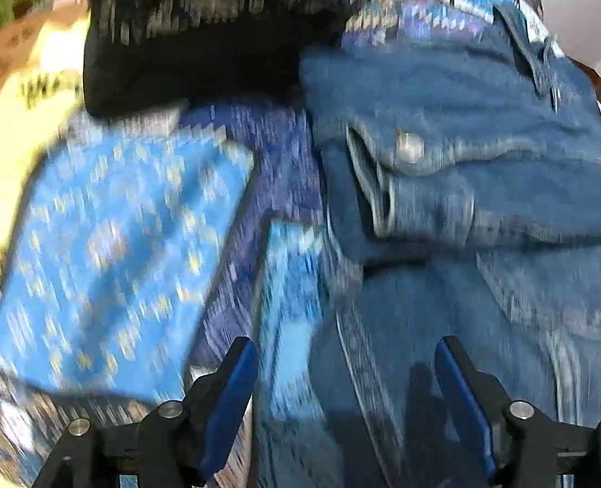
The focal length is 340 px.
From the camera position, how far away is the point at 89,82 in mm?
225

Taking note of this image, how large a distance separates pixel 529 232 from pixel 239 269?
17.7 centimetres

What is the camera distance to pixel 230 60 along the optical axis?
251 mm

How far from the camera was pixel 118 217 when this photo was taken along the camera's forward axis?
209 millimetres

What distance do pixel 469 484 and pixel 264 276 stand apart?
0.534ft

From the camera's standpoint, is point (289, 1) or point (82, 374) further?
point (289, 1)

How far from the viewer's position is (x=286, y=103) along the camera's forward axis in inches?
11.63

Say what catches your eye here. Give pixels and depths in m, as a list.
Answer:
- blue denim jacket [511, 232]: 0.156 m
- buttoned cuff [401, 189]: 0.167 m
- dark patterned garment [214, 14]: 0.206 m
- blue patchwork bedspread [115, 255]: 0.200 m

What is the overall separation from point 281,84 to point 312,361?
9.60 inches

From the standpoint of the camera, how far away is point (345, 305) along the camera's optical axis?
6.67 inches

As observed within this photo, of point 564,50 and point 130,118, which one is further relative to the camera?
point 564,50

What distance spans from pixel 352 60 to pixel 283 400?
0.26 meters

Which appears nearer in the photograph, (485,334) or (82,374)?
(485,334)

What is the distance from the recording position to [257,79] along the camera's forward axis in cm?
27.9

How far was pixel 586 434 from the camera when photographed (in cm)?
5.1

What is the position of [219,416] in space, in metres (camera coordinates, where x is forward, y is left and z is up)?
(0.076, 0.022, -0.043)

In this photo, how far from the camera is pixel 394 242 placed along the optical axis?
16.3cm

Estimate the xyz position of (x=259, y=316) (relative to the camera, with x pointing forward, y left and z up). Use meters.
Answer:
(0.200, 0.025, -0.043)
